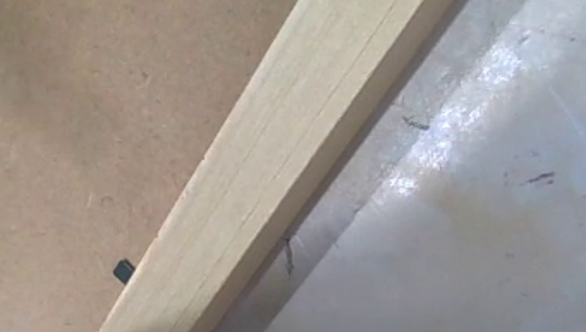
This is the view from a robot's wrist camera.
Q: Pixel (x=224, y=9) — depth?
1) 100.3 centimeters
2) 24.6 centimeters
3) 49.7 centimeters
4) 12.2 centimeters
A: 4
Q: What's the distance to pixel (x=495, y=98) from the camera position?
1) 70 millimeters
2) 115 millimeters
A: 2
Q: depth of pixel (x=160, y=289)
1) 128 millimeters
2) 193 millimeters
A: 1
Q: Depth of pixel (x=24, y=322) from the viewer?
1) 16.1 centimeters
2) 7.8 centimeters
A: 1
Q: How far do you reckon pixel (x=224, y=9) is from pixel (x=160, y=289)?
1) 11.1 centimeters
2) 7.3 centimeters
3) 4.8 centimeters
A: 3
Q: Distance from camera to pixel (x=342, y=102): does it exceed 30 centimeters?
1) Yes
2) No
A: 2
